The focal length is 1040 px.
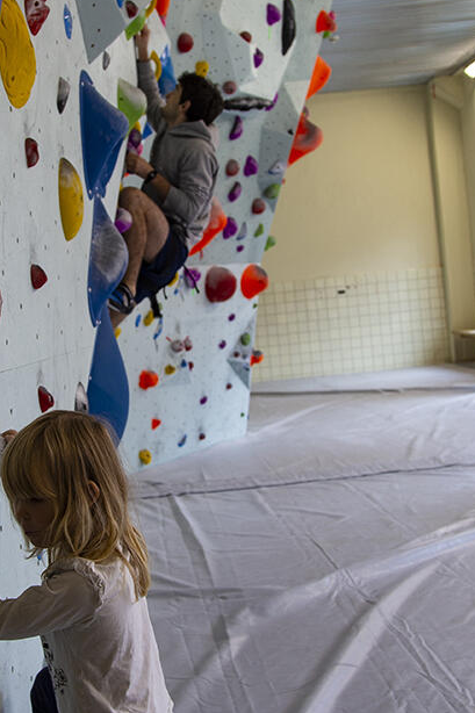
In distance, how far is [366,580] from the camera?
3911mm

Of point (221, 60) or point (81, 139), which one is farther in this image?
point (221, 60)

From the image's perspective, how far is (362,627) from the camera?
3319 mm

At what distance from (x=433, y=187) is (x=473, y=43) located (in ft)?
7.30

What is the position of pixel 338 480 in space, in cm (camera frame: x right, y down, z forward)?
(57, 71, 589)

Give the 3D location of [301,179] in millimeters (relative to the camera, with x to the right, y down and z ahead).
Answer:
(783, -2176, 12972)

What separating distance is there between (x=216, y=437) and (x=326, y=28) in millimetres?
3031

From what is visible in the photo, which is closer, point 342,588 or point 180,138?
point 342,588

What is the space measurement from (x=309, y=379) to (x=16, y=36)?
35.5 feet

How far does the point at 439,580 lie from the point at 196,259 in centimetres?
351

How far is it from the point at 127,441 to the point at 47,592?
16.1 ft

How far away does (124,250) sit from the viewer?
353 cm

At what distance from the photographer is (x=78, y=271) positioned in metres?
2.98

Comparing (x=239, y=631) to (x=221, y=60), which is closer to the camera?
(x=239, y=631)

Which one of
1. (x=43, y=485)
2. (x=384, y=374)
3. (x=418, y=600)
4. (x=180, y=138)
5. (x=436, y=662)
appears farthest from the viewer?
(x=384, y=374)

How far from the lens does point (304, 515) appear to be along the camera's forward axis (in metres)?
5.10

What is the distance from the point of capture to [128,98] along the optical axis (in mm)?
4008

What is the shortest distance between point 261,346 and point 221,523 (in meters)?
8.22

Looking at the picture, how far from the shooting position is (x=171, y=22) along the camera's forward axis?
5.88 meters

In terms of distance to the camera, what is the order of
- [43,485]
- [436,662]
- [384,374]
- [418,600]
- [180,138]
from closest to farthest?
[43,485] < [436,662] < [418,600] < [180,138] < [384,374]

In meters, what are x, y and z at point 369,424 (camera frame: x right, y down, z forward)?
(1.03, 0.53, 8.10)

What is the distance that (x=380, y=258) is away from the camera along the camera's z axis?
1319 cm

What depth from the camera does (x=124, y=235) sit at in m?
4.27
